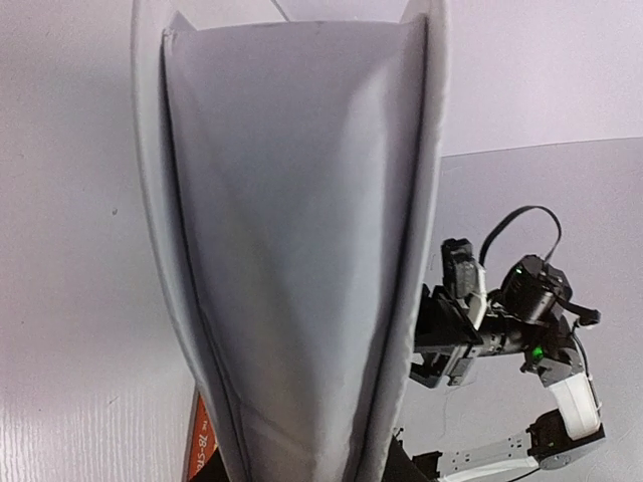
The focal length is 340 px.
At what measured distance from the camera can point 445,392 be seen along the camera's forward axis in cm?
76.1

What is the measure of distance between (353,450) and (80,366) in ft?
0.56

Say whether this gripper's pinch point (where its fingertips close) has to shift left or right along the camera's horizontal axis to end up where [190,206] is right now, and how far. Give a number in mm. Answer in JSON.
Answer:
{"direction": "left", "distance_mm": 23}

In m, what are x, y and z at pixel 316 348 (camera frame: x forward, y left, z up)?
(0.063, -0.001, -0.022)

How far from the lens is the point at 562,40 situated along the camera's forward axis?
0.46 metres

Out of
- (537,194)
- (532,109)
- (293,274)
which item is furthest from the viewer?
(537,194)

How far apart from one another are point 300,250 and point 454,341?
0.941 ft

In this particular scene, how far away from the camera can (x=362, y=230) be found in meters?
0.06

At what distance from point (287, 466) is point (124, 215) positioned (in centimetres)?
18.9

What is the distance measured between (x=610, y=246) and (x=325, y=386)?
3.209 feet

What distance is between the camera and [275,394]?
0.216ft

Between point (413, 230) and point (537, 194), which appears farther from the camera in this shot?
point (537, 194)

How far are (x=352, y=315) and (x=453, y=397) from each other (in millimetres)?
863

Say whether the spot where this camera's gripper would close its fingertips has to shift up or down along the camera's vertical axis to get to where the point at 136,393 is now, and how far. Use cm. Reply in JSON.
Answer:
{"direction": "down", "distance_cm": 5.2}

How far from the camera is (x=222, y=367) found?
0.223ft

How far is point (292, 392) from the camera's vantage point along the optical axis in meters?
0.07

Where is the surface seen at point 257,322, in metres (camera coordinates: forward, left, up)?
(0.064, 0.011, -0.017)

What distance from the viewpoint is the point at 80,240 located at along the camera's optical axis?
0.553 ft

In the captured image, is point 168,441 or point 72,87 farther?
point 168,441

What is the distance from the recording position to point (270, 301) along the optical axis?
0.207ft

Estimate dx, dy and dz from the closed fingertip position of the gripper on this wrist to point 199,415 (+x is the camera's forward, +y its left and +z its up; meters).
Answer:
(0.136, 0.088, -0.088)

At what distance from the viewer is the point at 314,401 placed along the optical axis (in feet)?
0.21

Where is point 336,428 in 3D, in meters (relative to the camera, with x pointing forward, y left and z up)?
(0.065, -0.005, -0.041)

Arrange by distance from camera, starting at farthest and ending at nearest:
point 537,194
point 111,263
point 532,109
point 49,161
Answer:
1. point 537,194
2. point 532,109
3. point 111,263
4. point 49,161

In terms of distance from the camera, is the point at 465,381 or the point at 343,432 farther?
the point at 465,381

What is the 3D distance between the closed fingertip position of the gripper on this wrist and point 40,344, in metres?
0.15

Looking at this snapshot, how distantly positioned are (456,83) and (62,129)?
27.62 inches
